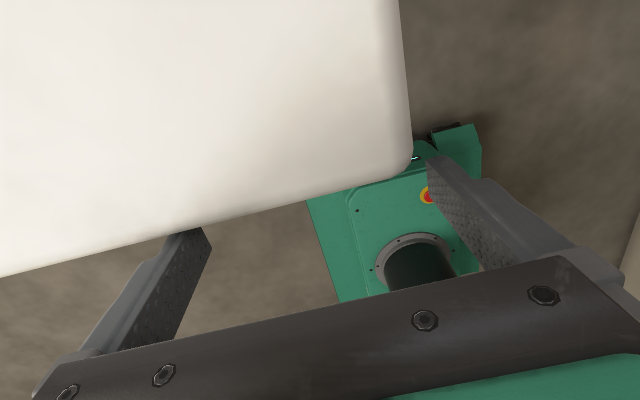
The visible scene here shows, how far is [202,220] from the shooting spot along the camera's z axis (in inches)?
5.00

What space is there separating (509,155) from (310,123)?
1.021m

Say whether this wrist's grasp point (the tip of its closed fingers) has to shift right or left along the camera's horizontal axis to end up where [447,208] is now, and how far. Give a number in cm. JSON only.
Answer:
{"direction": "right", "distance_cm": 5.5}

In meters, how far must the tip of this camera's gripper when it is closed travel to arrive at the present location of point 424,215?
0.644

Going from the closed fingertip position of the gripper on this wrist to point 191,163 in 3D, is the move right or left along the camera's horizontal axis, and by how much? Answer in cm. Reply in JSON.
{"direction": "left", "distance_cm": 4.2}

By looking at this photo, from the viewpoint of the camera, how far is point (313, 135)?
0.362 ft

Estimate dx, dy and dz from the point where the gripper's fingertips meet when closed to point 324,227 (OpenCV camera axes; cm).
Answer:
(1.6, 7.4, 72.4)

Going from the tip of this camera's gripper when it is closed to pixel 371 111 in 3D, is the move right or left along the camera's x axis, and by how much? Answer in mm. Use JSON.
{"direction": "right", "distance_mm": 21}

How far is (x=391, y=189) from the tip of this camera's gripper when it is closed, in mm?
572

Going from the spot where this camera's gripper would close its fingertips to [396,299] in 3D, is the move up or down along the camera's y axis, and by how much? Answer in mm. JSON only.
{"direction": "down", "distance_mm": 17}

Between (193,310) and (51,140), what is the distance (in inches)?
49.06

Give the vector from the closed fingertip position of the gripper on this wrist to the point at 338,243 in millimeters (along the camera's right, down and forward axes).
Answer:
(57, 123, 758)

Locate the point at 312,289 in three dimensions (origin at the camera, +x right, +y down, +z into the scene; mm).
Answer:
(-28, 337, 1187)

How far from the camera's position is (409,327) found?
5.6 cm

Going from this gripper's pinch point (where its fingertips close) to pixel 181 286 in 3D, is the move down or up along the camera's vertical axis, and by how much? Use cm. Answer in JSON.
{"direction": "down", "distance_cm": 3.2}

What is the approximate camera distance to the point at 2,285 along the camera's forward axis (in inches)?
42.26

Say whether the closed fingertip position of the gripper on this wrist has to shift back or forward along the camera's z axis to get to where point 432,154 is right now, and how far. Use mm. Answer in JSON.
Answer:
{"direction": "forward", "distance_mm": 578}

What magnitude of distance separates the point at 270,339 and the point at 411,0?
846mm

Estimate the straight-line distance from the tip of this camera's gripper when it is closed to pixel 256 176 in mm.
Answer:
43

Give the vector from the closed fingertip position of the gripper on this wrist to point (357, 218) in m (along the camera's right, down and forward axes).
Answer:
(0.091, 0.040, 0.583)
